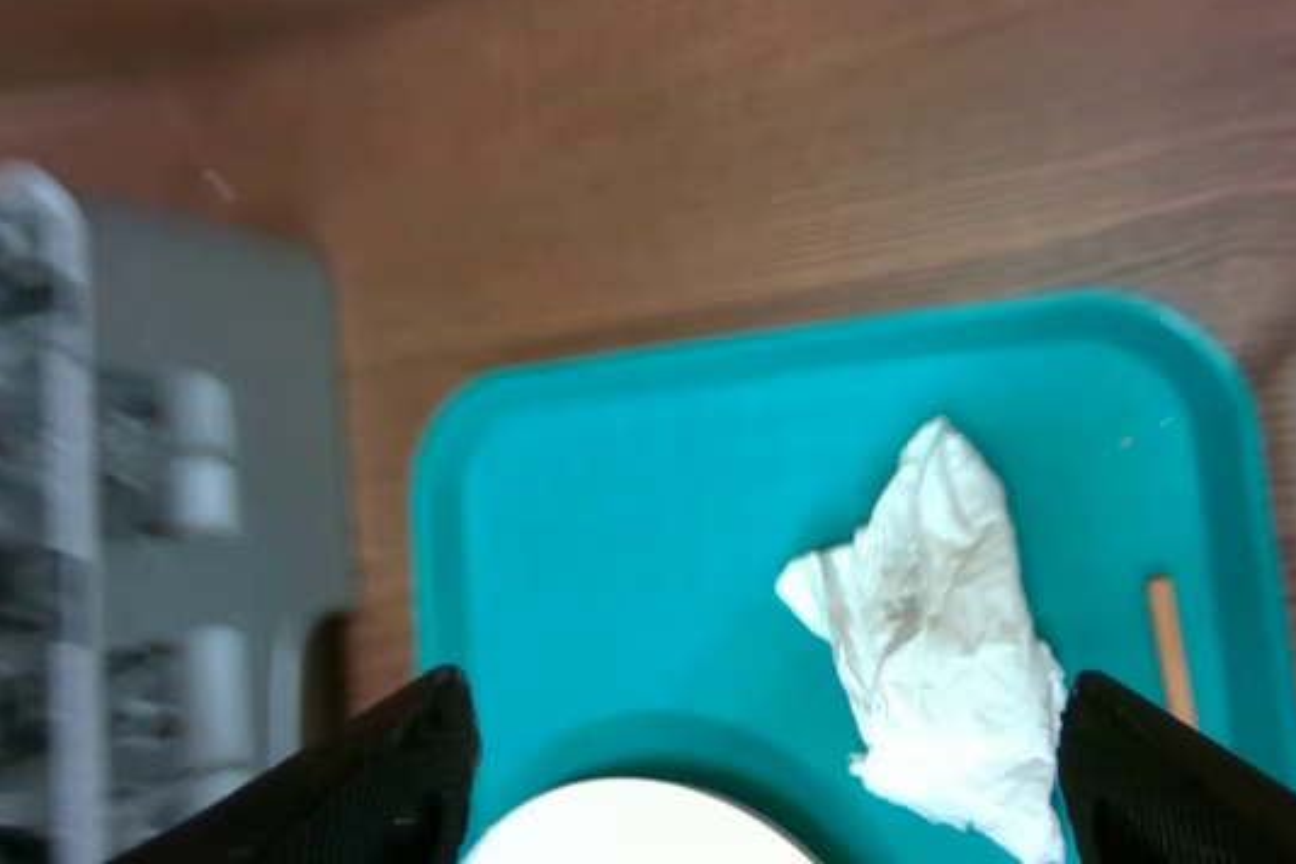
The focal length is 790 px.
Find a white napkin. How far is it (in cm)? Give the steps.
Location: (908, 595)
Edges: (844, 689), (1031, 629)
Size in pixels = √((1031 − 844)² + (689 − 629)²) = 196 px
True size ≈ 6.3 cm
Distance from the camera = focal length × true size ÷ size in pixels = 790 × 6.3 ÷ 196 = 25.4 cm
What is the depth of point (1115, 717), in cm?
8.1
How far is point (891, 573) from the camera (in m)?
0.25
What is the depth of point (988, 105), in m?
0.28
